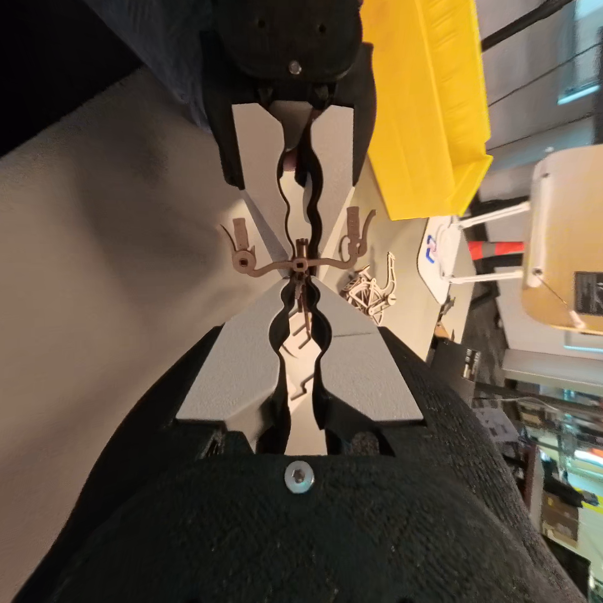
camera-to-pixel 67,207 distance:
15.4 centimeters
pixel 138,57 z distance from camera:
17.9 centimeters
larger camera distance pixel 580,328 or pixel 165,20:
pixel 580,328
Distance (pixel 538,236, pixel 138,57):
55.2 centimeters
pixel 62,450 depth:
15.4 centimeters
